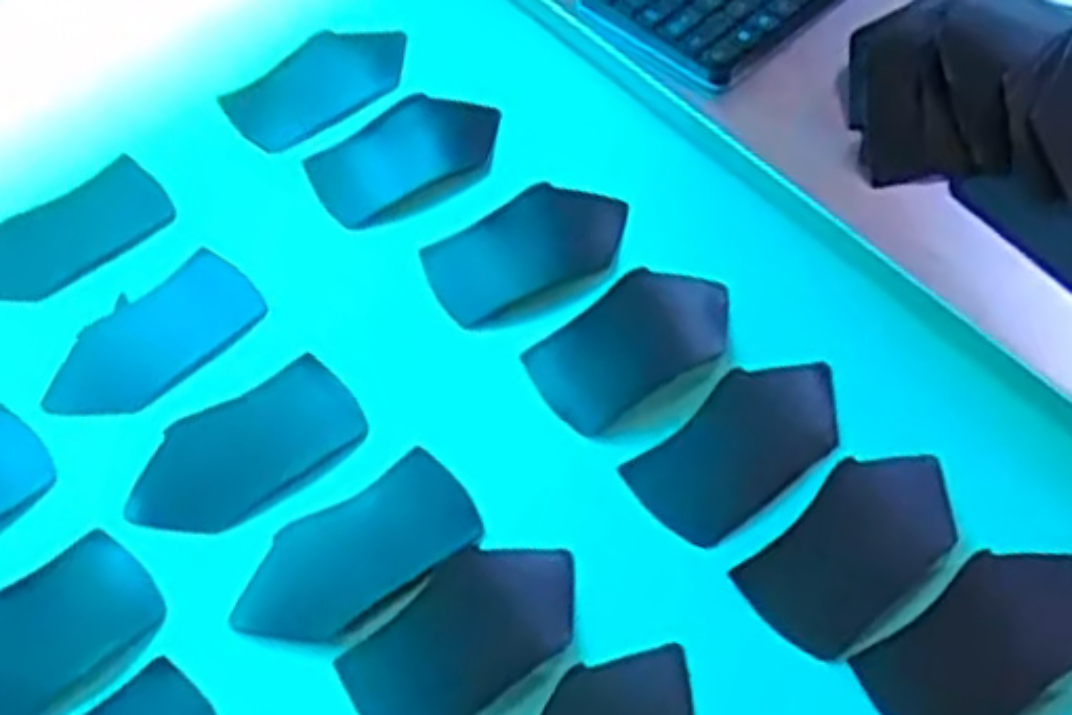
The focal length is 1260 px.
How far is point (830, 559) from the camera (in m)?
0.654
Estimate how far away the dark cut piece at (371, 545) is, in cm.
66.9
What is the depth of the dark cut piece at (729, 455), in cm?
68.8
